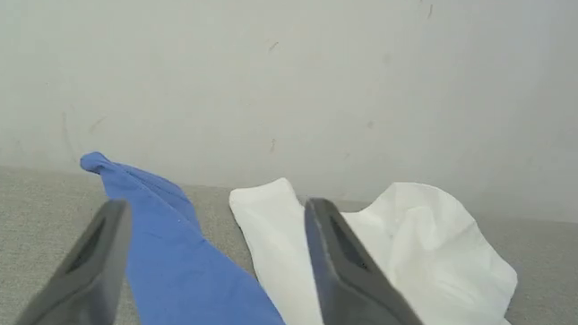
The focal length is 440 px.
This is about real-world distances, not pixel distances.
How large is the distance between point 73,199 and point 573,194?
75.9 cm

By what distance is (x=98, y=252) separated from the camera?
0.254 feet

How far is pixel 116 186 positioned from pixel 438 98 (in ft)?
1.466

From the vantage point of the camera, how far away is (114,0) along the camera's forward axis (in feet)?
1.474

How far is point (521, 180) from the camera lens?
719 millimetres

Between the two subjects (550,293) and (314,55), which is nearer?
(550,293)

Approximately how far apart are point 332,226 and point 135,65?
1.515 ft

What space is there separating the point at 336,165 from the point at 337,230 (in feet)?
1.777

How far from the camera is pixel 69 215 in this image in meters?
0.327

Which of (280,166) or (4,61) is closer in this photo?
(4,61)

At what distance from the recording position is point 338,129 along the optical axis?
59.9cm

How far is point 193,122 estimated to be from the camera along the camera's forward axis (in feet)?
1.794

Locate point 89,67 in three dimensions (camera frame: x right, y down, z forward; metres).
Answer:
(-0.231, -0.110, 0.483)

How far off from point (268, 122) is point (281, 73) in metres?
0.067

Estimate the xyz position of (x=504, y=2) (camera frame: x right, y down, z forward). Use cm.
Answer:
(25.6, -19.2, 54.8)

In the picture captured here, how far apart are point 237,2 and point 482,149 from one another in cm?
41.5

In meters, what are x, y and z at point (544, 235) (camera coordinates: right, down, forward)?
(0.241, 0.070, 0.448)

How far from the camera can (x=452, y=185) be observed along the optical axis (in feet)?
2.268

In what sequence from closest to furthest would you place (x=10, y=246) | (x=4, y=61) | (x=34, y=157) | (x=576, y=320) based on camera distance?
1. (x=10, y=246)
2. (x=576, y=320)
3. (x=4, y=61)
4. (x=34, y=157)

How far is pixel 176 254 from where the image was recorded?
28.2cm

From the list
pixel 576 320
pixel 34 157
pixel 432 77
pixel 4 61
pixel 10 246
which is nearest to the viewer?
pixel 10 246

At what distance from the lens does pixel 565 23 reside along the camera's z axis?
1.921 feet

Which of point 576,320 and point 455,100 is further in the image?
point 455,100
